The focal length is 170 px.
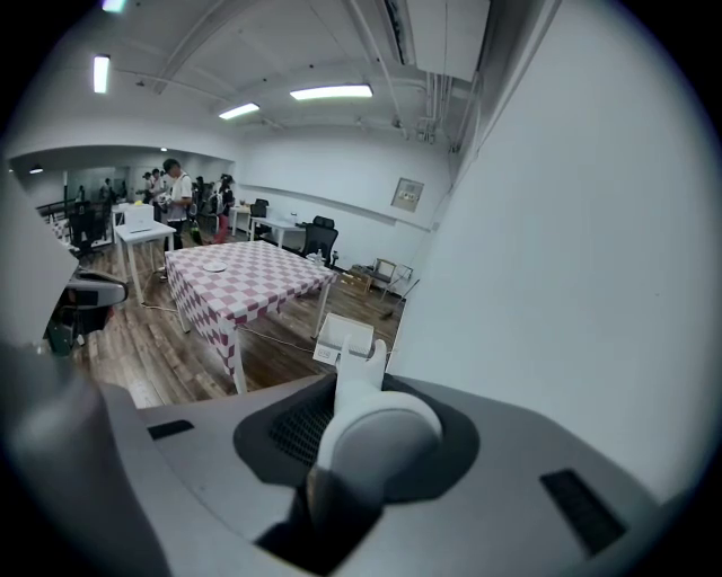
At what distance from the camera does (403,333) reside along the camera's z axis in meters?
1.623

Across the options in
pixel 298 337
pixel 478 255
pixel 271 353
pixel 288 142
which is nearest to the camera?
pixel 478 255

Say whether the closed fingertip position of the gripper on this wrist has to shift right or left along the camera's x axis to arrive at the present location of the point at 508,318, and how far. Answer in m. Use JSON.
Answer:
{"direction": "right", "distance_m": 0.288}

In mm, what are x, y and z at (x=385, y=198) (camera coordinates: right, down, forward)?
(450, -1702, 2839)

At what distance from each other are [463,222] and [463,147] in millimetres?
2192

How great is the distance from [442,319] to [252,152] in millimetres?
5510

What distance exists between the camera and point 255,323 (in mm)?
1579

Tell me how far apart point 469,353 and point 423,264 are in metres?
2.389

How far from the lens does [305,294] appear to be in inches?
95.46

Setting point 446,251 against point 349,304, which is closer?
point 446,251

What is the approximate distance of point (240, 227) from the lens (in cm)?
421.3

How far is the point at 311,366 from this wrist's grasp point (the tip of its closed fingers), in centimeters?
145.0

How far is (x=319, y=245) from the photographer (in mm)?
2541

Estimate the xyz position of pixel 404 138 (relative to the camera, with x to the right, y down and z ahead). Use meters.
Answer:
(0.787, -2.773, 2.378)

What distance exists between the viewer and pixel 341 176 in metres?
2.900

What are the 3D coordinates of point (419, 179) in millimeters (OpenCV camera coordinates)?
(1024, -1975, 2569)

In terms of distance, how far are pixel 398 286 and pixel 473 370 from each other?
10.001ft

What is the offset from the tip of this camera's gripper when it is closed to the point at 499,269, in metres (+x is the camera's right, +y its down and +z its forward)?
(0.358, -0.111, 0.254)

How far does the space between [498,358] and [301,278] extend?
111.4 cm

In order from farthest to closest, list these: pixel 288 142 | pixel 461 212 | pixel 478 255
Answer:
pixel 288 142, pixel 461 212, pixel 478 255

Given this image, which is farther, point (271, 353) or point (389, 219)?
point (389, 219)

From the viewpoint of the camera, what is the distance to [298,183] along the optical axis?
316.8cm

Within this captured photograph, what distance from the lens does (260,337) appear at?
4.754ft

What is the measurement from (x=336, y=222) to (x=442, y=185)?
2083 mm

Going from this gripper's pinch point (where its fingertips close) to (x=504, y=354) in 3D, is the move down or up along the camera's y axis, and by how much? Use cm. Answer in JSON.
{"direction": "down", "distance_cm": 5.3}

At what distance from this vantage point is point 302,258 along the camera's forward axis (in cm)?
150.6

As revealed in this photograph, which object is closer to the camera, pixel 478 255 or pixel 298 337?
pixel 478 255
